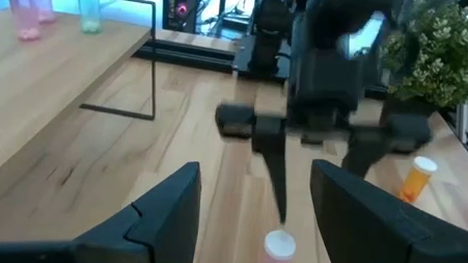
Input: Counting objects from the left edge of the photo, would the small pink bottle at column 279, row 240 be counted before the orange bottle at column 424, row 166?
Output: Yes
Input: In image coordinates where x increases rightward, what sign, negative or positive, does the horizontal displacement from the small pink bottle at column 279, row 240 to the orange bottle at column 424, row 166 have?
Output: Positive
